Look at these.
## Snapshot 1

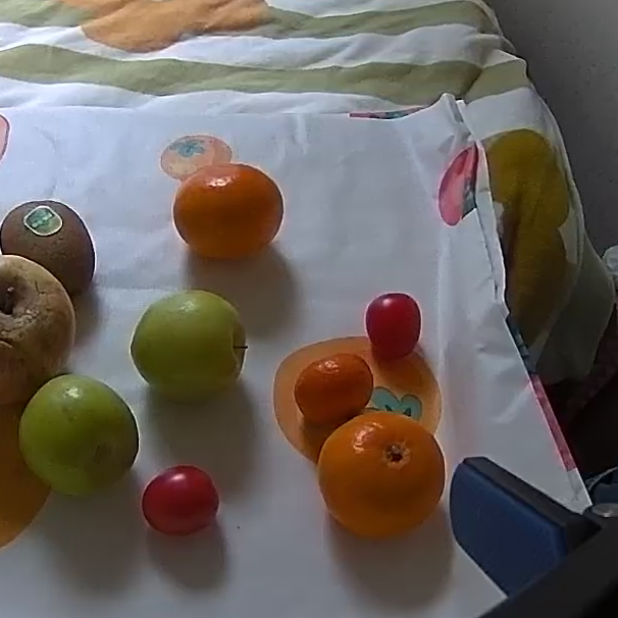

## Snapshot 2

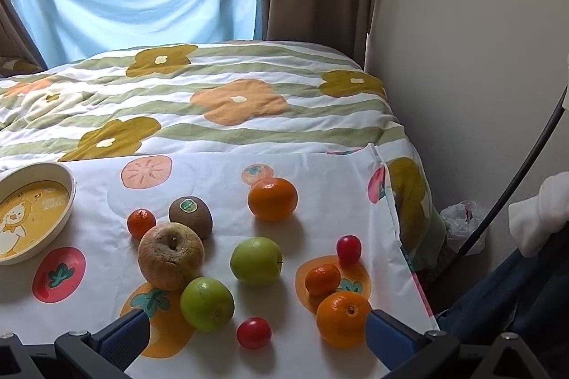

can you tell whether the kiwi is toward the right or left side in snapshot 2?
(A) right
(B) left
(B)
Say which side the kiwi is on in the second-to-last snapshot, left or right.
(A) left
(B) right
(A)
